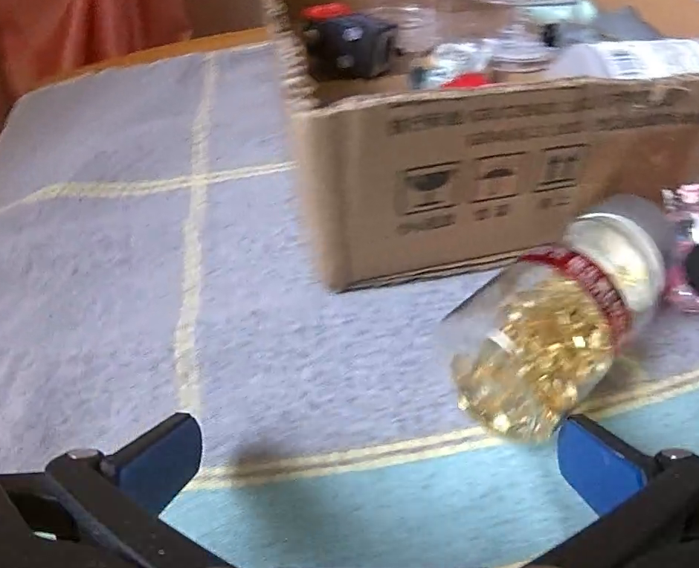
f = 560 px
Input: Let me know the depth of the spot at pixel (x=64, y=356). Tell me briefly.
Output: Roughly 0.186 metres.
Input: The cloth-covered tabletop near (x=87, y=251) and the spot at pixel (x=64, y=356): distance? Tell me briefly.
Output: approx 0.055 metres
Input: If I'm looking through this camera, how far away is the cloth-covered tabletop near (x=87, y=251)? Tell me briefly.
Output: The camera is 0.223 metres from the cloth-covered tabletop near (x=87, y=251).
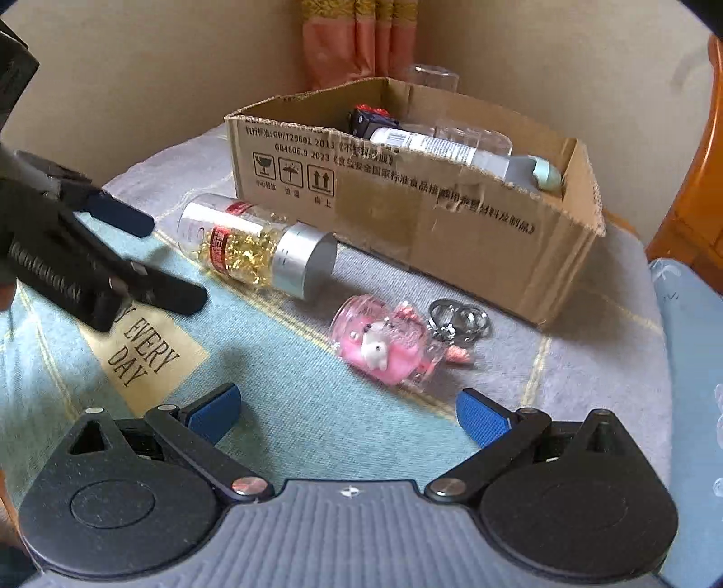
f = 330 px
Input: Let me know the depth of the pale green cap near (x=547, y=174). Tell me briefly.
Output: Roughly 0.274 metres.
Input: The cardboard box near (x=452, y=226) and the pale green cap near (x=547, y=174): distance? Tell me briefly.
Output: approx 0.197 metres
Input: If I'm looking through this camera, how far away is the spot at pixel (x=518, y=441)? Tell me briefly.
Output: The camera is 0.071 metres from the spot at pixel (x=518, y=441).
